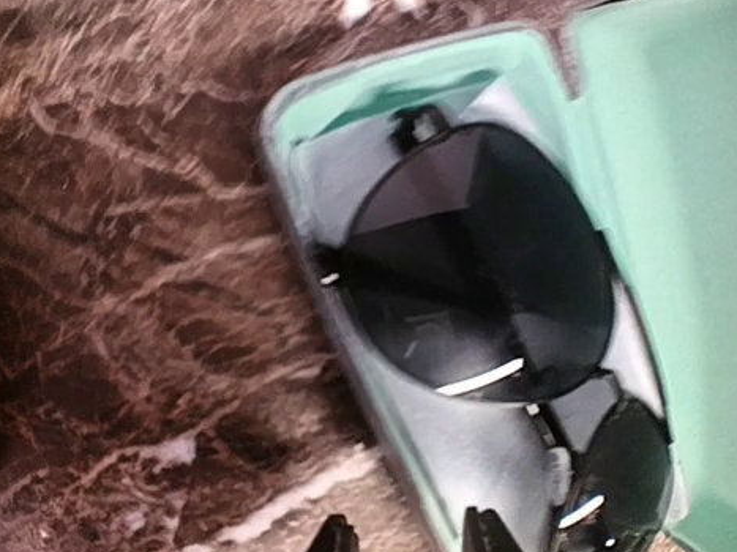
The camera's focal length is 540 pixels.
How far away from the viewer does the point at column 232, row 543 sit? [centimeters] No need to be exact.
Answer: 11
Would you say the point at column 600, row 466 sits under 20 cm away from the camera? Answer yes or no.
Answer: Yes.
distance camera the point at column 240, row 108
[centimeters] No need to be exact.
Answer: 10
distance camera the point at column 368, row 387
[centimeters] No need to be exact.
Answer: 11
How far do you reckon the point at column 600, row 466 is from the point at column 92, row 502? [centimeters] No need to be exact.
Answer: 11
